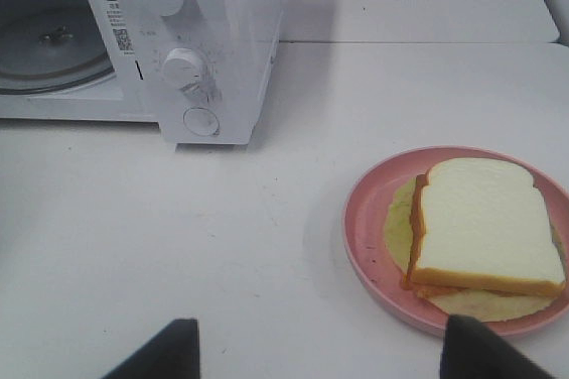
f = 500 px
If this photo were mirrored horizontally, which would appear on the left, the sandwich or the round button at column 202, row 123? The sandwich
If a report wrongly lists one of the round button at column 202, row 123 or the sandwich as the smaller, which one does it list? The sandwich
Reading the picture downward from its upper edge, which comes last, the round button at column 202, row 123 or the sandwich? The sandwich
If the photo were cut along a vertical line running between the sandwich and the round button at column 202, row 123, which piece would hold the sandwich, the left or right one? Right
To remove the part of the pink plate at column 371, row 197 from the shot by discarding one half, right or left, which half goes? Right
Which word should not go in the gap of 'in real life, the round button at column 202, row 123 is ___ than the sandwich', bigger or smaller? Bigger
